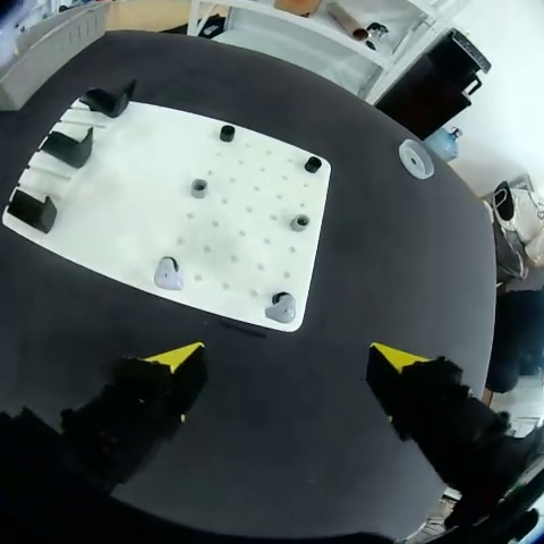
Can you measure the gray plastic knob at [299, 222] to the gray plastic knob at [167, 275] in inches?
~4.2 inches.
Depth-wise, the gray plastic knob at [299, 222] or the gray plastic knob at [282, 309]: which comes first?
The gray plastic knob at [282, 309].
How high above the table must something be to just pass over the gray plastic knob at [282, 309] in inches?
~1.6 inches.
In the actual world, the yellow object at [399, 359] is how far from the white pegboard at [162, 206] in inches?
~6.9 inches.
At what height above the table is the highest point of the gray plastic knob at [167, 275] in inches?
~1.6 inches.
